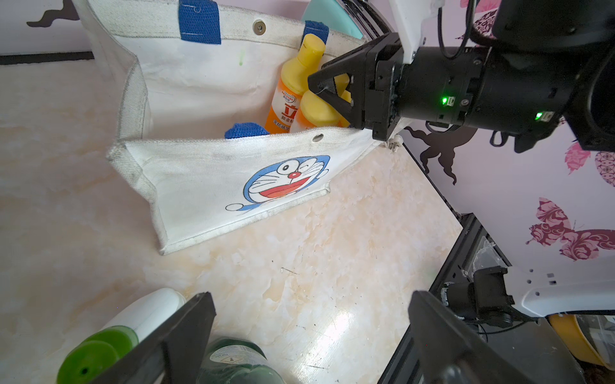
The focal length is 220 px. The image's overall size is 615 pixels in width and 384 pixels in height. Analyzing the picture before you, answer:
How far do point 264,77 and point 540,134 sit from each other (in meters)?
0.28

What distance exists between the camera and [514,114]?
0.16m

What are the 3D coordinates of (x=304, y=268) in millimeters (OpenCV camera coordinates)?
(-9, 142, 388)

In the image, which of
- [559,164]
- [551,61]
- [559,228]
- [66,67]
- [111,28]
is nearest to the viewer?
[551,61]

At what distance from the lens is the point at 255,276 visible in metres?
0.35

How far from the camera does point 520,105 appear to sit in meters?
0.15

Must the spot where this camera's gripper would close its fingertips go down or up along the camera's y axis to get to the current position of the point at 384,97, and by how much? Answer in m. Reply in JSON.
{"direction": "up", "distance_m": 0.119}

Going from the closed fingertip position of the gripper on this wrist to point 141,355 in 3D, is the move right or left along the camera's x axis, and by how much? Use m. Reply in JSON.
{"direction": "left", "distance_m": 0.050}

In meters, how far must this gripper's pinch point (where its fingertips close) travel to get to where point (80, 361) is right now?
0.12

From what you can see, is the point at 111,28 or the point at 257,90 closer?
the point at 111,28

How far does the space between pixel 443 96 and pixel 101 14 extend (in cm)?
27.2

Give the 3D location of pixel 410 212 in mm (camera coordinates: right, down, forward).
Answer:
(267, 72, 570)

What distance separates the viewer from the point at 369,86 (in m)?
0.19

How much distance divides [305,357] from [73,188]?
401mm

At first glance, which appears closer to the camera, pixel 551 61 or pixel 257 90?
pixel 551 61

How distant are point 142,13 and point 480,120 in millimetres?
289

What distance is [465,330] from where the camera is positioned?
6.5 centimetres

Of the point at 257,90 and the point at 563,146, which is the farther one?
the point at 563,146

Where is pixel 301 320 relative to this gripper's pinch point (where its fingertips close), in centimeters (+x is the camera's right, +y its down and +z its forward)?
(-1.4, 15.9, 25.6)

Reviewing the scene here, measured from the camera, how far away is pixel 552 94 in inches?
5.61

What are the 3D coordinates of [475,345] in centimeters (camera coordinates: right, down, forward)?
(4.6, 4.2, 6.0)

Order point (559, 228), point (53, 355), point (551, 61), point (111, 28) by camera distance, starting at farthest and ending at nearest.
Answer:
point (559, 228)
point (53, 355)
point (111, 28)
point (551, 61)

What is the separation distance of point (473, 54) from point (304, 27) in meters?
0.19

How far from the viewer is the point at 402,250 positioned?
0.51 meters

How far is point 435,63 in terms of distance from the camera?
0.17 meters

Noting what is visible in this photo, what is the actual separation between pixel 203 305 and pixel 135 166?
0.10 metres

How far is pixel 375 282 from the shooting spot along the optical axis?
0.44 metres
